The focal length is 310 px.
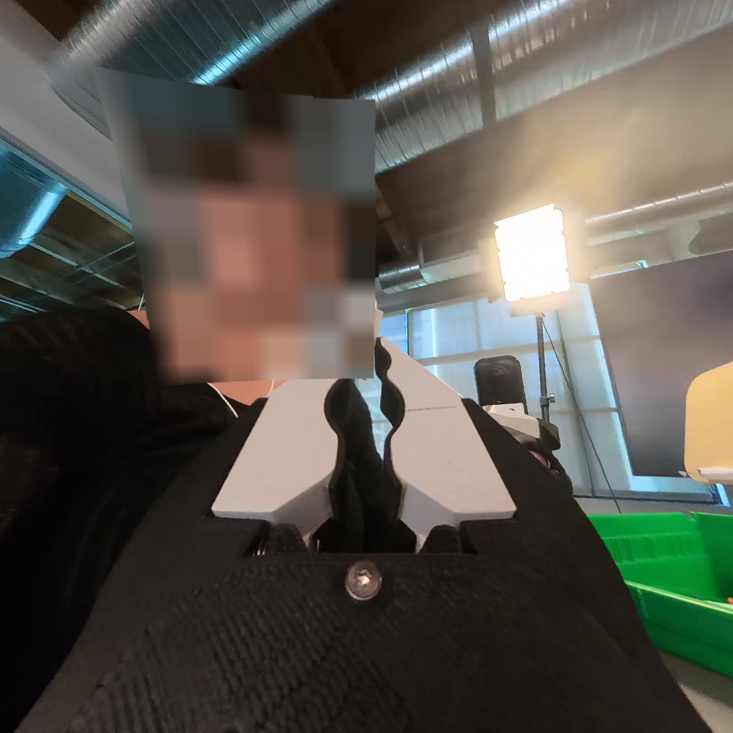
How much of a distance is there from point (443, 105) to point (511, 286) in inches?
46.35

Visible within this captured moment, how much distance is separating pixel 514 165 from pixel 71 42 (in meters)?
2.777

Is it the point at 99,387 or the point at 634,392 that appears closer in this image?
the point at 99,387

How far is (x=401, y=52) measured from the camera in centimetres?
189.4

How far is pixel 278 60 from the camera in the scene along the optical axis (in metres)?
1.919

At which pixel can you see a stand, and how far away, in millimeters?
[541, 359], 1094 millimeters

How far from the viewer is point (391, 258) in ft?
11.199

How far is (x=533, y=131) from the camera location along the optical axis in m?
2.165

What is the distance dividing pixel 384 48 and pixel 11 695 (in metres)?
2.750

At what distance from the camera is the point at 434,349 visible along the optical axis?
3.444 metres

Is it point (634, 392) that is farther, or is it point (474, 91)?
point (474, 91)

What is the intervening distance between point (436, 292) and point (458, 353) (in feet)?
2.287

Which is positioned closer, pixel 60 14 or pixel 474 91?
pixel 474 91

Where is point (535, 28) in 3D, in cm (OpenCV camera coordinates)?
(73.4, -147.2, 133.9)

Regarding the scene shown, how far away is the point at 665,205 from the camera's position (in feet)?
7.182

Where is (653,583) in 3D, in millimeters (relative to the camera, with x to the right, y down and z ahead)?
(351, 265, 376)

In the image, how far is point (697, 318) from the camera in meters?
1.340

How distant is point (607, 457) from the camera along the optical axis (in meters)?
2.514
